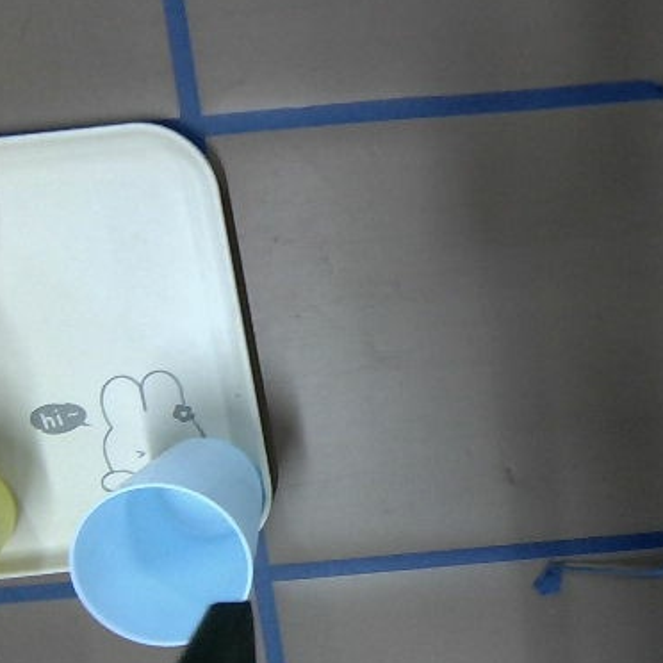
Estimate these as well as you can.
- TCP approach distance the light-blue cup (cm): 24.2
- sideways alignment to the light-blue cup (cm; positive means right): -15.5
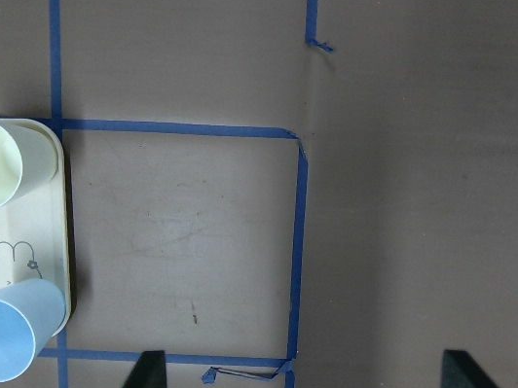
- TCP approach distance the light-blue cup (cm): 27.1
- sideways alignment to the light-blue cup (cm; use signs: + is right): -27.5
